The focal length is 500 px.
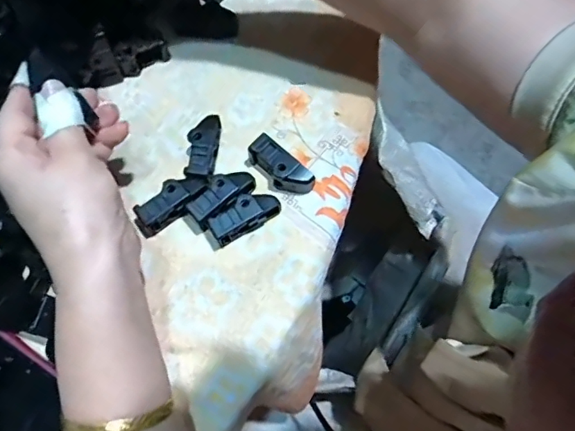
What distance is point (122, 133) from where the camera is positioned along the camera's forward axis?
1.005ft

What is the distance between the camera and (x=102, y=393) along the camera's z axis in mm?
239

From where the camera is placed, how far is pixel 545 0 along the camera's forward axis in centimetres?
28.7

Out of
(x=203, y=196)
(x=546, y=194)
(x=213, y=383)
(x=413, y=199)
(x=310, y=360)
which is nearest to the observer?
(x=546, y=194)

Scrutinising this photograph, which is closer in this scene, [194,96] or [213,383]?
[213,383]

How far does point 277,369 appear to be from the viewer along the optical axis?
327 mm

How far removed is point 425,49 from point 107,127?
0.203 meters

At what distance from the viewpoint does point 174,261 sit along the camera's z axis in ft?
1.113

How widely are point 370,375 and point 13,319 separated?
30.8 centimetres

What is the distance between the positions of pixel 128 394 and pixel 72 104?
0.508 ft

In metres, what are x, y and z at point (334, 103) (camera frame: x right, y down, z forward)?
(0.035, -0.086, 0.385)

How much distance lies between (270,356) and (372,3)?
0.750 feet

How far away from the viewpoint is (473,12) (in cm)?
29.6

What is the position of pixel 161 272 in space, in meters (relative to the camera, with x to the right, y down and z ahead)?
(-0.084, 0.038, 0.336)

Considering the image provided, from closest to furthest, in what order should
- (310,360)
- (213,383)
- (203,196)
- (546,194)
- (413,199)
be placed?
(546,194) < (213,383) < (203,196) < (310,360) < (413,199)

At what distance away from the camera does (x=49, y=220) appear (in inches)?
9.37

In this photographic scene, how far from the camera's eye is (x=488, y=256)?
30.5cm

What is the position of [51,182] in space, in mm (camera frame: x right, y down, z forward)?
(-114, -16, 243)

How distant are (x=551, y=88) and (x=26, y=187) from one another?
0.880 feet

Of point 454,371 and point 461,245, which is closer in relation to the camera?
point 454,371

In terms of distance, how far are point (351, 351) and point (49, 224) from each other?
26.42 inches

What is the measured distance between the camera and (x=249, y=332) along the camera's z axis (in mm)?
320

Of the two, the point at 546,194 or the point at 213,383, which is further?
the point at 213,383
